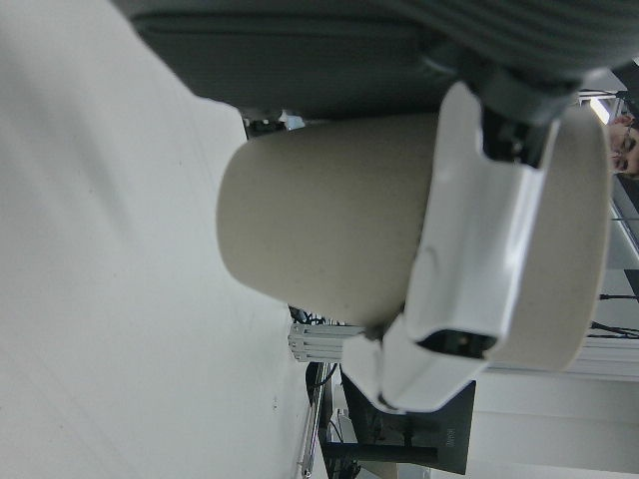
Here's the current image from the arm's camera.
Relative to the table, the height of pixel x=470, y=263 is 233 mm.
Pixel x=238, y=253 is 174 mm above the table.
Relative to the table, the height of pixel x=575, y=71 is 246 mm.
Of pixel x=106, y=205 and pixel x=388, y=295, pixel x=388, y=295 is higher.
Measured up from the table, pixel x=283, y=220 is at 190 mm.
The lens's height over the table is 227 mm.
